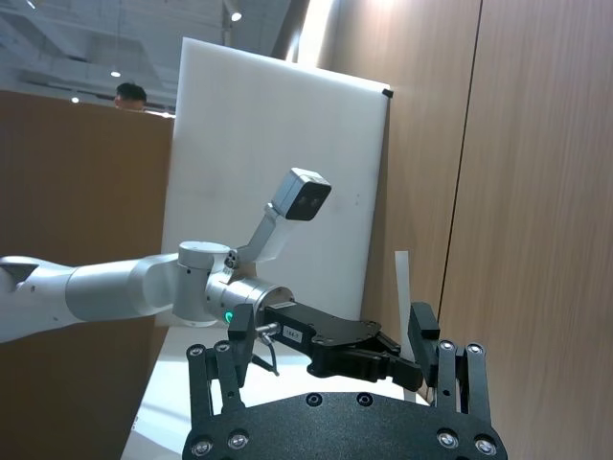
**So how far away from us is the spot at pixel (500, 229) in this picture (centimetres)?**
It's 56.1 centimetres away.

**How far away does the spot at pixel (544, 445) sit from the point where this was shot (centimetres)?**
About 46.3 centimetres from the camera.

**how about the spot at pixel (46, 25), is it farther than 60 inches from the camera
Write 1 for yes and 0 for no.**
1

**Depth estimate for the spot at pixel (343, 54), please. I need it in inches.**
Estimated at 54.3 inches.

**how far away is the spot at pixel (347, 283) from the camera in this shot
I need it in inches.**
Roughly 38.3 inches from the viewpoint.

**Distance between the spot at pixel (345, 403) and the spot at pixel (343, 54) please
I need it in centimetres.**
Close to 145.1 centimetres.

